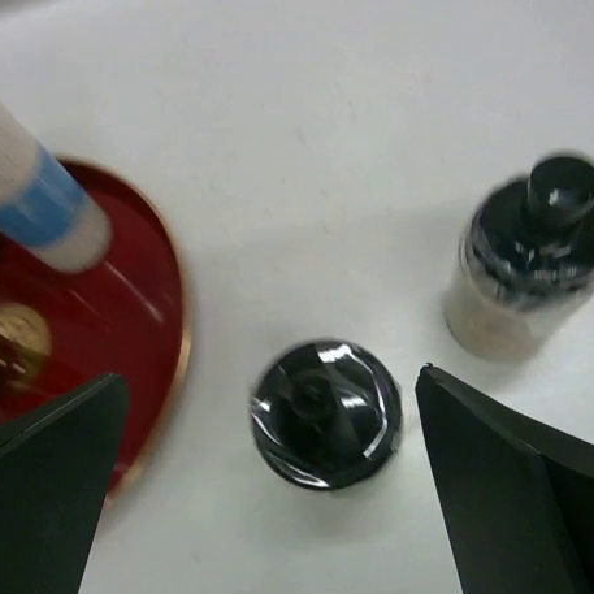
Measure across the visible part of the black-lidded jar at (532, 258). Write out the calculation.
Real span ≈ 6.3 cm
Edge pixels: (481, 207), (580, 306)
Apparent span = √((580 - 481)² + (306 - 207)²) = 140 px
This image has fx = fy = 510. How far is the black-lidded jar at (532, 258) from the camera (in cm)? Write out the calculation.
Distance = focal length × real span / apparent span = 510 × 6.3 / 140 = 22.9 cm
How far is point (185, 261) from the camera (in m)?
0.37
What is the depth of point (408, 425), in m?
0.30
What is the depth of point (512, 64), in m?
0.38
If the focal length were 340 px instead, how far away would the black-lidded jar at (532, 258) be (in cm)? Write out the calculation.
Distance = focal length × real span / apparent span = 340 × 6.3 / 140 = 15.3 cm
